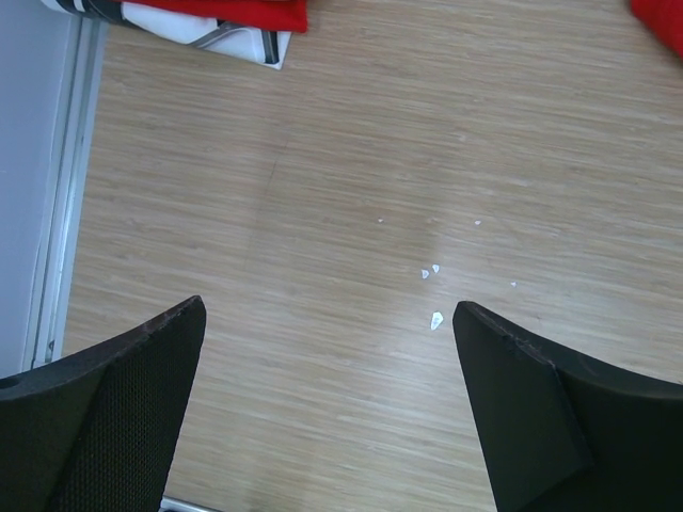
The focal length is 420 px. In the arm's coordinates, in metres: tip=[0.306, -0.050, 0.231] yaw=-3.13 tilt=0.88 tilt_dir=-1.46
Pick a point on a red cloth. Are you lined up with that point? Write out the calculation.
Red cloth: at (660, 21)
Spot straight below the gripper: (365, 277)
Error right in the picture ~ 0.229 m
Error up in the picture ~ 0.198 m
Picture right, in the arm's axes = (cos(yaw), sin(yaw)) = (cos(-3.13), sin(-3.13)) = (-1.000, -0.012)
Picture up, in the arm's axes = (-sin(yaw), cos(yaw)) = (0.012, -1.000)
Move = error right * picture right + error up * picture up = 0.229 * (-1.000, -0.012) + 0.198 * (0.012, -1.000) = (-0.227, -0.201) m
Goal = tip + move = (0.306, -0.050) + (-0.227, -0.201) = (0.079, -0.251) m
Distance to move = sqrt((-0.227)**2 + (-0.201)**2) = 0.303 m
Lined up (within 0.02 m)? 0.303 >= 0.02, so no
